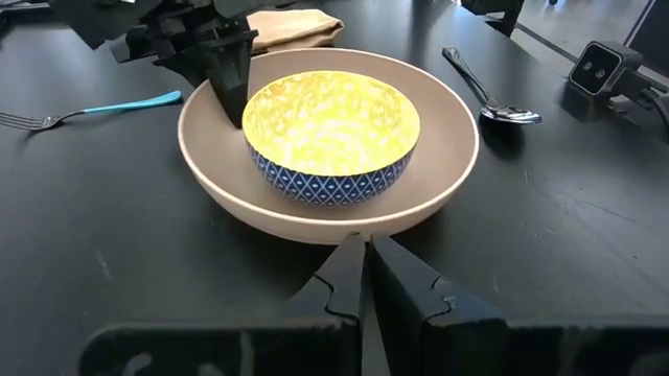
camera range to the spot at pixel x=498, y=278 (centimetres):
21.3
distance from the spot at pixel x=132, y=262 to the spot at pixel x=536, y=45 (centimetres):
261.4
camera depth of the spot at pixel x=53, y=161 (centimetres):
30.2
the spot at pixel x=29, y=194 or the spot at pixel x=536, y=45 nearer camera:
spot at pixel x=29, y=194
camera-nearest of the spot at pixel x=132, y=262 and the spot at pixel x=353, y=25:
spot at pixel x=132, y=262
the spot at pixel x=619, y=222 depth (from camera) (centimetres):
24.2
